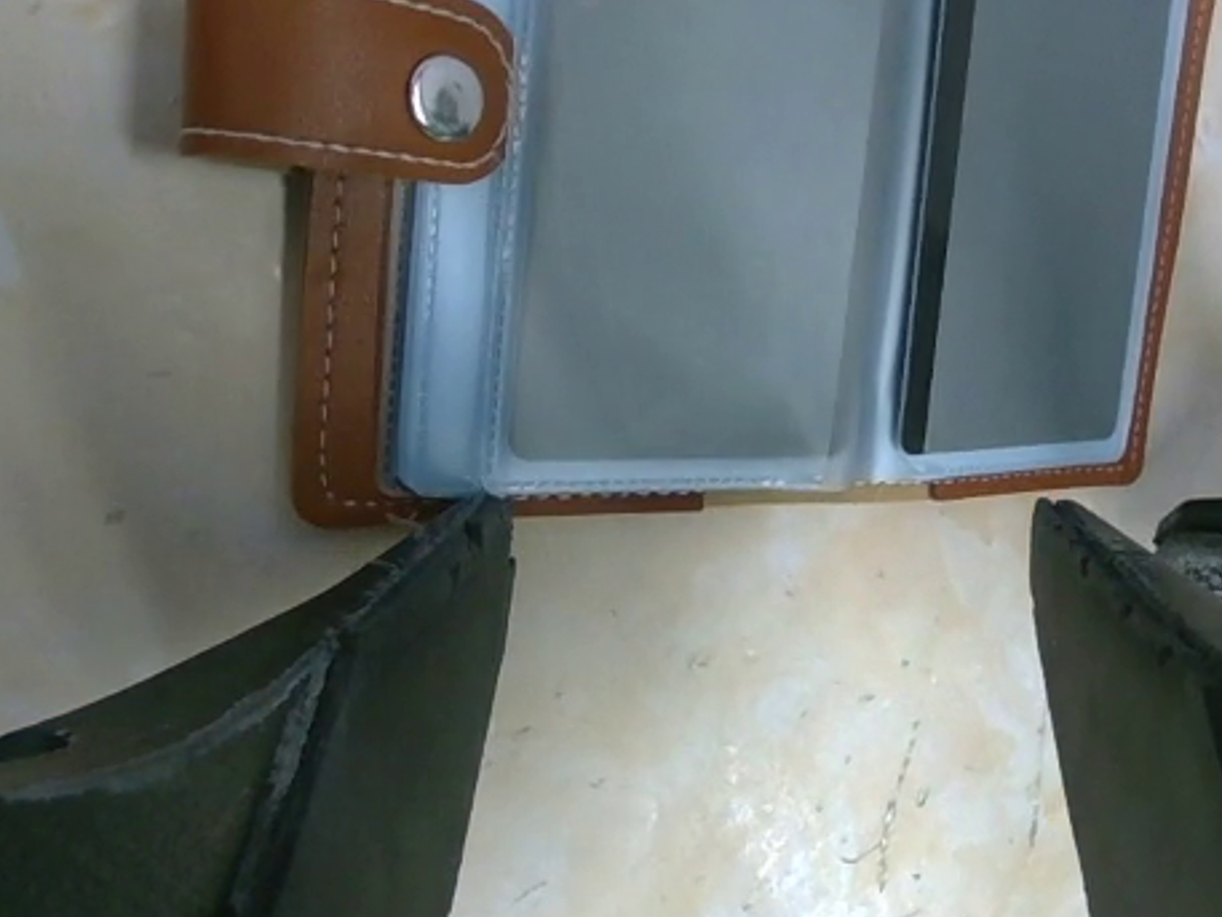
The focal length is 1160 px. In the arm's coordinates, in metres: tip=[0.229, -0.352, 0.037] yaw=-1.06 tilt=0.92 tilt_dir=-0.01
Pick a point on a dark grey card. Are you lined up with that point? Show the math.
Dark grey card: pixel (704, 65)
Where the gripper would land if lowered vertically: (706, 507)
Error right in the picture ≈ -0.003 m
Error up in the picture ≈ 0.059 m
Picture right, in the arm's axes = (cos(yaw), sin(yaw)) = (cos(-1.06), sin(-1.06)) = (0.489, -0.872)
Picture up, in the arm's axes = (-sin(yaw), cos(yaw)) = (0.872, 0.489)
Move = error right × picture right + error up × picture up = -0.003 × (0.489, -0.872) + 0.059 × (0.872, 0.489) = (0.050, 0.031) m
Goal = tip + move = (0.229, -0.352) + (0.050, 0.031) = (0.279, -0.321) m
Length of the move = √(0.050² + 0.031²) = 0.059 m
Lined up (within 0.02 m)? 0.059 ≥ 0.02, so no
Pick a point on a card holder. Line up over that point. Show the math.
Card holder: pixel (768, 252)
Where the gripper would land if lowered vertically: (706, 507)
Error right in the picture ≈ 0.008 m
Error up in the picture ≈ 0.035 m
Picture right, in the arm's axes = (cos(yaw), sin(yaw)) = (cos(-1.06), sin(-1.06)) = (0.489, -0.872)
Picture up, in the arm's axes = (-sin(yaw), cos(yaw)) = (0.872, 0.489)
Move = error right × picture right + error up × picture up = 0.008 × (0.489, -0.872) + 0.035 × (0.872, 0.489) = (0.034, 0.010) m
Goal = tip + move = (0.229, -0.352) + (0.034, 0.010) = (0.263, -0.342) m
Length of the move = √(0.034² + 0.010²) = 0.035 m
Already lined up (within 0.02 m)? 0.035 ≥ 0.02, so no
